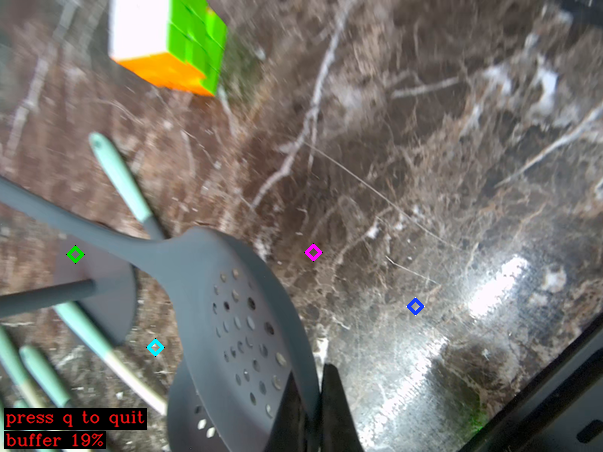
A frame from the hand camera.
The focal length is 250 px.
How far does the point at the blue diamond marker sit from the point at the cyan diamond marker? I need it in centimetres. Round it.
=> 26 cm
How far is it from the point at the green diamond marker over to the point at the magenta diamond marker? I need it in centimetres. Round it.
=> 29 cm
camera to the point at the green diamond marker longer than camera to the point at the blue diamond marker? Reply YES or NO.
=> YES
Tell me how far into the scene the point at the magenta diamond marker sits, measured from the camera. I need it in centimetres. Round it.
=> 20 cm
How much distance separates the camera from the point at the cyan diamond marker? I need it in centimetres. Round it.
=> 27 cm
